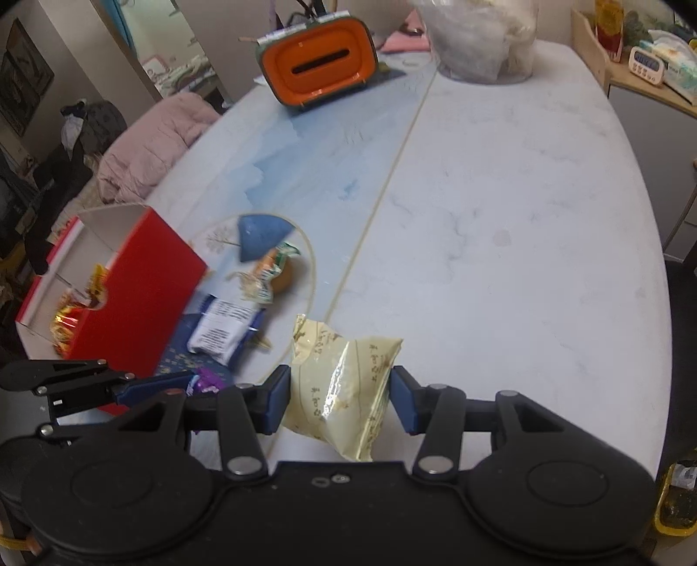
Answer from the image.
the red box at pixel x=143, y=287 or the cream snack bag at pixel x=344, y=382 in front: the cream snack bag
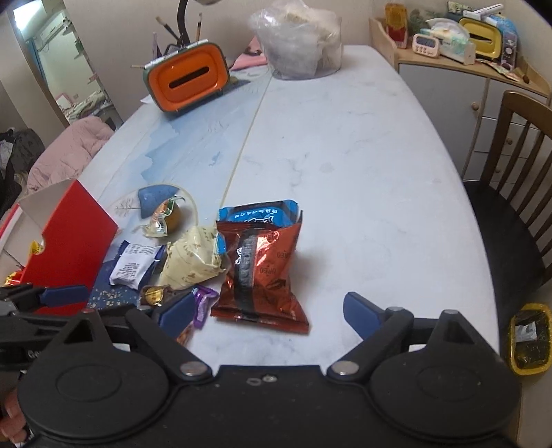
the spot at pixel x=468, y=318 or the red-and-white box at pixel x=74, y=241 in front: the spot at pixel x=468, y=318
